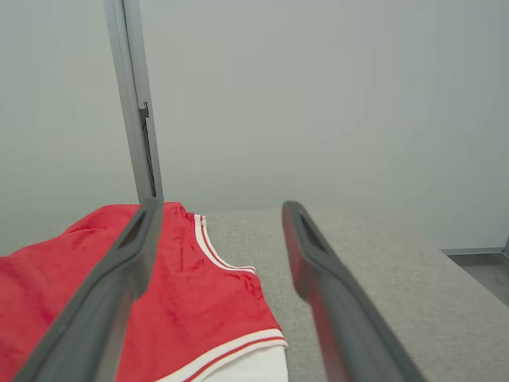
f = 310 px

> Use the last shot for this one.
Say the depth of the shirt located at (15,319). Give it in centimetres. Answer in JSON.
{"result_cm": 24.8}
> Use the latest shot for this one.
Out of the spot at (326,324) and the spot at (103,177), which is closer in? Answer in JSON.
{"result": "spot at (326,324)"}
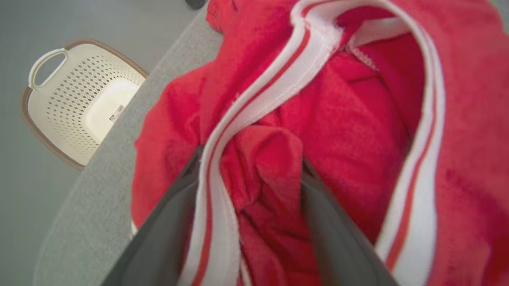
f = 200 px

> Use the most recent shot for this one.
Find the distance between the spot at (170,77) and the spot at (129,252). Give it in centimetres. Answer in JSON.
{"result_cm": 14.6}
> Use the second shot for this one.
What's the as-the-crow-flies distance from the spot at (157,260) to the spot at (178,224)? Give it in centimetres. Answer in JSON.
{"result_cm": 1.3}
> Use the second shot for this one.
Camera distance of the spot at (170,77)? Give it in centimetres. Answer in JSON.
{"result_cm": 16.9}
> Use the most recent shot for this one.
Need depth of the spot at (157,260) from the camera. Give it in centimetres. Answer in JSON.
{"result_cm": 6.0}
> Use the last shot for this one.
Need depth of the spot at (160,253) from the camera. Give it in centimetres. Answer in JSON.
{"result_cm": 6.1}
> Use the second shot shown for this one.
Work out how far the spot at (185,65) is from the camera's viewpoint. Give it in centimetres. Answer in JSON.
{"result_cm": 17.1}
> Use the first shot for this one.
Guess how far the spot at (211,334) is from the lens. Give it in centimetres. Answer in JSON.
{"result_cm": 25.0}
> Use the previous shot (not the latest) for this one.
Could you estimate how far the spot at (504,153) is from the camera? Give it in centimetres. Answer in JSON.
{"result_cm": 78.0}
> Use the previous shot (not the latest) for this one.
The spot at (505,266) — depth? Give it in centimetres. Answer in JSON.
{"result_cm": 87.9}
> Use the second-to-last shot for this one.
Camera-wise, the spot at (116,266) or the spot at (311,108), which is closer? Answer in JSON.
{"result": "spot at (116,266)"}
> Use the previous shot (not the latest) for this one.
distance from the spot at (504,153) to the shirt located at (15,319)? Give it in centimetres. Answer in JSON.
{"result_cm": 99.6}
